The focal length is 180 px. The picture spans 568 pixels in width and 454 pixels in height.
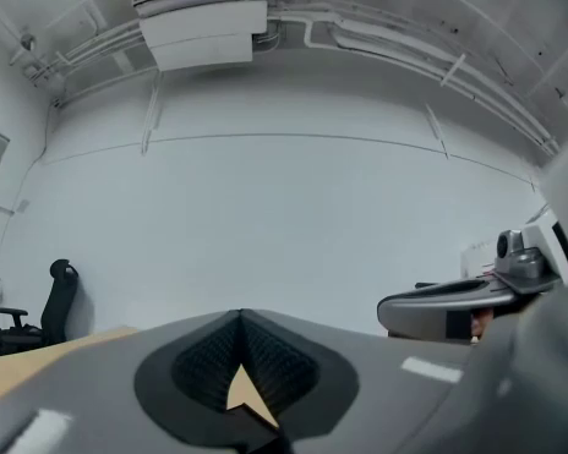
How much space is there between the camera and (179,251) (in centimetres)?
99.9

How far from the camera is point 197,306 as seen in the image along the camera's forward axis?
93.9 centimetres

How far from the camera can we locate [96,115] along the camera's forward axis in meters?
1.174

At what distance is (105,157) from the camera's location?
3.562ft

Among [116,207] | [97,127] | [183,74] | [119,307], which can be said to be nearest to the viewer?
[119,307]

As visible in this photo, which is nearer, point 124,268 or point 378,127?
point 124,268

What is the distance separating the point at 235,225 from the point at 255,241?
15.5 cm

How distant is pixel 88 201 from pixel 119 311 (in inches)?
37.47

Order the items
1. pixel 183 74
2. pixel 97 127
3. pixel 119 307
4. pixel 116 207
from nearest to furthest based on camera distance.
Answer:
1. pixel 119 307
2. pixel 116 207
3. pixel 97 127
4. pixel 183 74

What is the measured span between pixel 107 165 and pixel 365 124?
2.262 m

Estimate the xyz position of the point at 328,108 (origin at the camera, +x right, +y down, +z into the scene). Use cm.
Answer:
(42.9, -102.9, 147.6)

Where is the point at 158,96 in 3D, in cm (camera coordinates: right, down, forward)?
(-112.3, -126.3, 124.8)

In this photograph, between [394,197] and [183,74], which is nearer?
[394,197]

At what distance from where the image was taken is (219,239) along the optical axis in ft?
3.444

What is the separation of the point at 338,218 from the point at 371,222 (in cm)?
23.4

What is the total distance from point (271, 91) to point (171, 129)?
0.957m

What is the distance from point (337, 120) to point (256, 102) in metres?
0.706

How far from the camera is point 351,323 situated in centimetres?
102.6

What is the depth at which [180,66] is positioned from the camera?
116.8 centimetres

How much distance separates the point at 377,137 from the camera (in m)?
1.405

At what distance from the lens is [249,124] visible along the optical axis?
4.266ft

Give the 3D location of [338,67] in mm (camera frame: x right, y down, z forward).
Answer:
(688, -1730, 1681)

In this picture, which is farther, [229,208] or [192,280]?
[229,208]
